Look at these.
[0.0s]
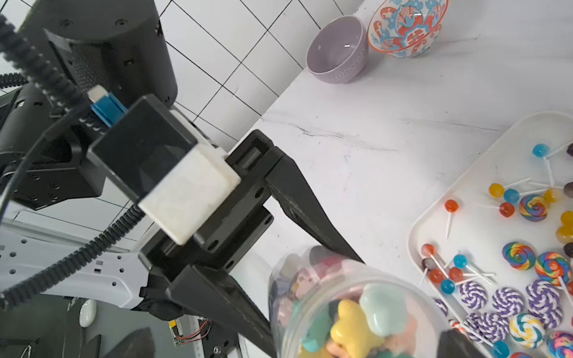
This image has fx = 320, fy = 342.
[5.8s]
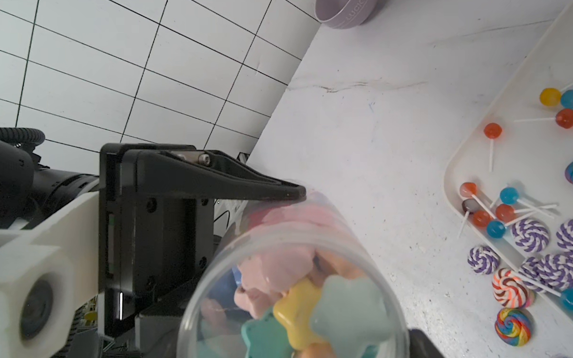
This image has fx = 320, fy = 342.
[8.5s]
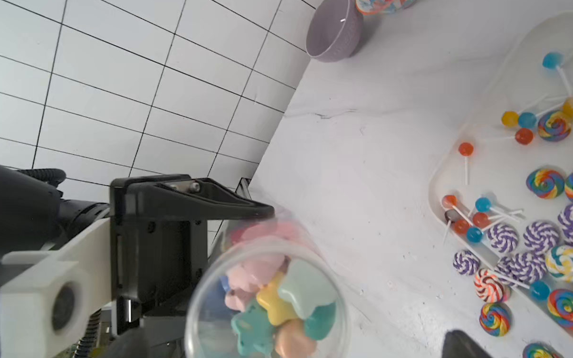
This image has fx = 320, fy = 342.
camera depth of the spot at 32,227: 228 mm
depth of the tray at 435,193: 370 mm
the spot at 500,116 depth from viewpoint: 324 mm
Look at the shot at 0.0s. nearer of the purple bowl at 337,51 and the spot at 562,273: the spot at 562,273
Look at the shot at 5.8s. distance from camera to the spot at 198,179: 163 mm
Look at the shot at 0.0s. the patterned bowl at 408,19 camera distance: 512 mm
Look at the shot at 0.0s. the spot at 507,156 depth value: 360 mm
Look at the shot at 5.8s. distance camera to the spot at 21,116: 585 mm
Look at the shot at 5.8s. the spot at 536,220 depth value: 259 mm
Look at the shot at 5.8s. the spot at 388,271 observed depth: 371 mm
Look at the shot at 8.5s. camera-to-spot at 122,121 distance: 649 mm
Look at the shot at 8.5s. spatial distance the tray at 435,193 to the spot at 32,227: 380 mm
